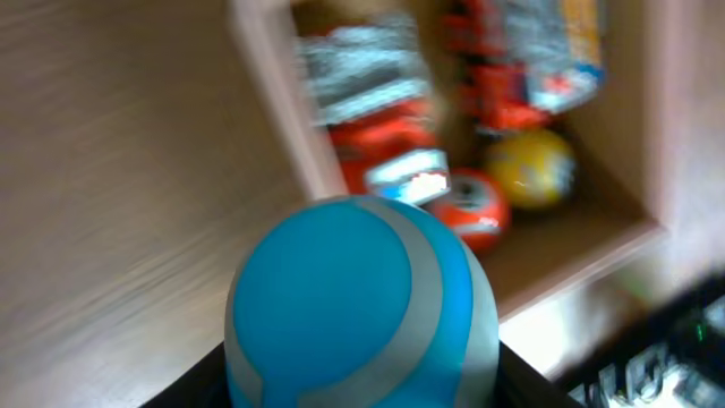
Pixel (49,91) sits 18.5 centimetres from the camera.
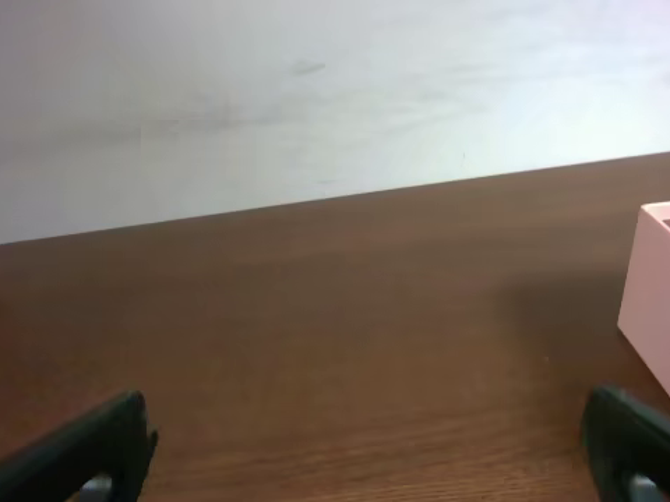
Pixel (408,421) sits 29.1 centimetres from the camera.
